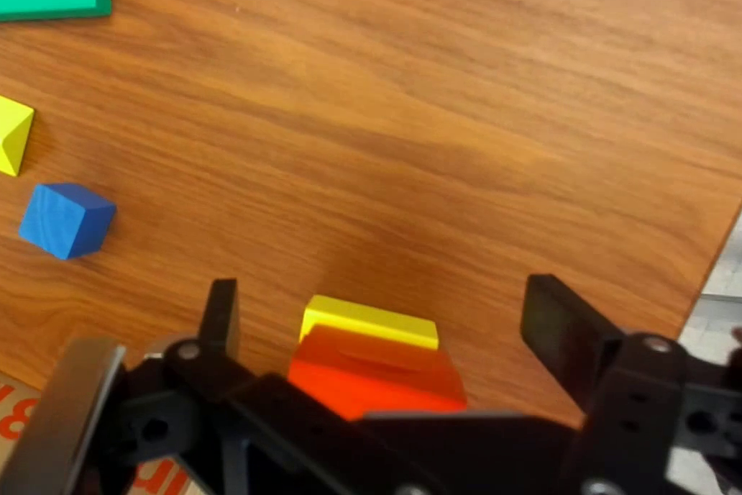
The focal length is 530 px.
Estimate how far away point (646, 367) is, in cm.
11.0
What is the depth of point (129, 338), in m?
0.294
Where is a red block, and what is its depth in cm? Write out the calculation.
Pixel: (366, 374)
Opposite edges: (291, 362), (466, 401)
Size in pixels = √((466 - 291)² + (401 - 362)²) = 179 px
Actual size ≈ 5.9 cm
Distance from the camera = focal length · actual size / size in pixels = 530 · 5.9 / 179 = 17.5 cm
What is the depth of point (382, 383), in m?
0.175
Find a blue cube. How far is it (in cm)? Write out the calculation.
Pixel: (68, 214)
Opposite edges: (53, 254), (81, 185)
Size in pixels = √((81 - 53)² + (254 - 185)²) = 74 px
Actual size ≈ 3.9 cm
Distance from the camera = focal length · actual size / size in pixels = 530 · 3.9 / 74 = 27.9 cm
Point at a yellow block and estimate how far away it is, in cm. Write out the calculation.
Pixel: (366, 320)
Opposite edges: (303, 317), (435, 326)
Size in pixels = √((435 - 303)² + (326 - 317)²) = 132 px
Actual size ≈ 6.3 cm
Distance from the camera = focal length · actual size / size in pixels = 530 · 6.3 / 132 = 25.3 cm
